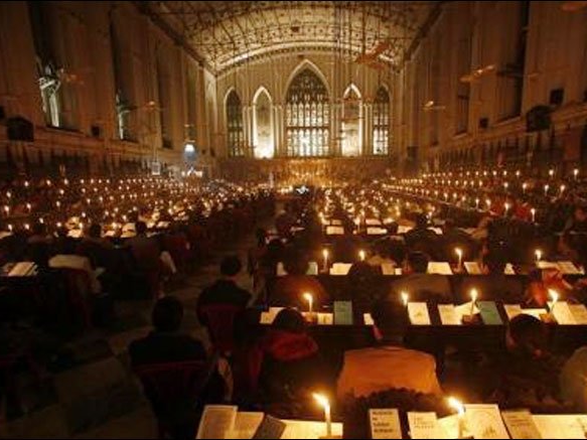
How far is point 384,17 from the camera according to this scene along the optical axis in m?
28.4

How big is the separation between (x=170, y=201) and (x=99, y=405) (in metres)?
16.6

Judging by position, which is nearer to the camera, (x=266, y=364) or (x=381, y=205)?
(x=266, y=364)

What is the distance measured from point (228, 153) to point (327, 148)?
34.1 feet

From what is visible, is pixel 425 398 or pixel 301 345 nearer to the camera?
pixel 425 398

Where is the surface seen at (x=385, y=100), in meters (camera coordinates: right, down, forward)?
(9.34, -12.19, 42.95)

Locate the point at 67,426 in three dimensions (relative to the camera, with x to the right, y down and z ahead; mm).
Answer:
(-2335, 2140, 4507)

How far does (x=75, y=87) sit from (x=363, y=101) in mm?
29121

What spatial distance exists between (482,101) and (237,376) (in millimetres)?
19443

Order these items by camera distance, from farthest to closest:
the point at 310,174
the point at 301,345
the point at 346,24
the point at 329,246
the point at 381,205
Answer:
the point at 310,174
the point at 346,24
the point at 381,205
the point at 329,246
the point at 301,345

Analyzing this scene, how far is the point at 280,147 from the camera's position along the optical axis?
44.2 metres

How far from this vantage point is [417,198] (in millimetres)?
19219

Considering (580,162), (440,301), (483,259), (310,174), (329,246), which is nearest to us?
(440,301)

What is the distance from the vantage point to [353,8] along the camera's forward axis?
1120 inches

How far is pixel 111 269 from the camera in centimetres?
828

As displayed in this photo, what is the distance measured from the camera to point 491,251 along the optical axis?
6550 mm

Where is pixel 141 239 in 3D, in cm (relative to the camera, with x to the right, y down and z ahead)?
(-299, 38, 852)

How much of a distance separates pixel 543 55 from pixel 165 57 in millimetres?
24770

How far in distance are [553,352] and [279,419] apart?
3177 mm

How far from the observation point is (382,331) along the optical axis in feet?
15.1

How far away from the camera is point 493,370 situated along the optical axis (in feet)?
12.0

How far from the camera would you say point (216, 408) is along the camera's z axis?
8.73ft

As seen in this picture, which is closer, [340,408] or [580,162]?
[340,408]
